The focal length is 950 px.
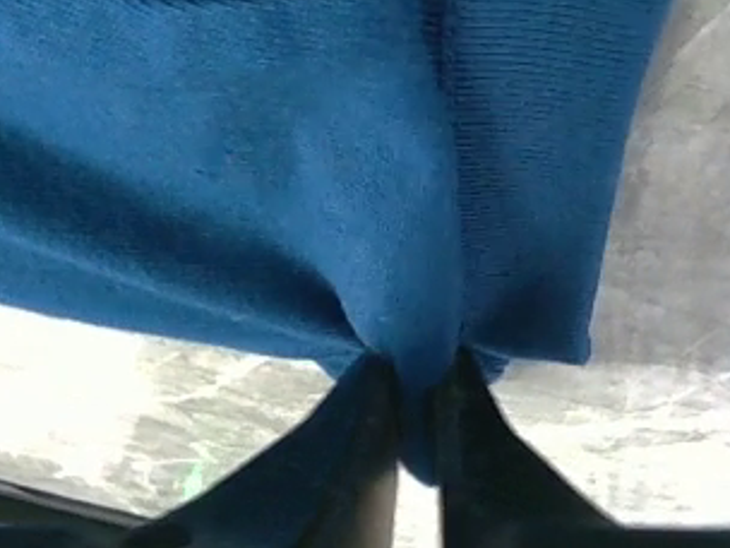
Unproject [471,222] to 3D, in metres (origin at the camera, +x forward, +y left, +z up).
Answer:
(0.112, -0.013, 0.006)

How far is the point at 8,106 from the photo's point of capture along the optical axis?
0.380 feet

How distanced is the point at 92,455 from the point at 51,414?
30 mm

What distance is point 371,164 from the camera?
0.103 m

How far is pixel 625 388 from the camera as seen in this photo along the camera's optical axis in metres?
0.151

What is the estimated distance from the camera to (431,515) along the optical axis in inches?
9.68

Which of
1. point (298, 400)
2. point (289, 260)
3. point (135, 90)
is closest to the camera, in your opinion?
point (135, 90)

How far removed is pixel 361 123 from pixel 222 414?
121mm

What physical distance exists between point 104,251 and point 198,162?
0.025m

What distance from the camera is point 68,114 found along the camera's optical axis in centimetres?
11.3

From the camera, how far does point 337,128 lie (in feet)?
0.333

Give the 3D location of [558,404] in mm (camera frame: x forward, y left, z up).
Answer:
(163, -34, -23)

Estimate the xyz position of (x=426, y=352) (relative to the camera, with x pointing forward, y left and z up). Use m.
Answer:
(0.130, -0.009, -0.011)

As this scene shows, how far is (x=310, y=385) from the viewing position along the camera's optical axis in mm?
181

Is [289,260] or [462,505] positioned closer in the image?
[462,505]

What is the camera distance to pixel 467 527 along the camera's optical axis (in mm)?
79

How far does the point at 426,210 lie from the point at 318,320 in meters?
0.038

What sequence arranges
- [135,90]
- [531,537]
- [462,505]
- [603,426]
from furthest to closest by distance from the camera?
1. [603,426]
2. [135,90]
3. [462,505]
4. [531,537]

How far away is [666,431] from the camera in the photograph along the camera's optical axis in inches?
6.38

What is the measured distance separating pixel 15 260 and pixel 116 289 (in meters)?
0.015

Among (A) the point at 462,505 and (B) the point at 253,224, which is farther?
(B) the point at 253,224

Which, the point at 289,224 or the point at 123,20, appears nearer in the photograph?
the point at 123,20

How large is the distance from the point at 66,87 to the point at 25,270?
4.7 centimetres
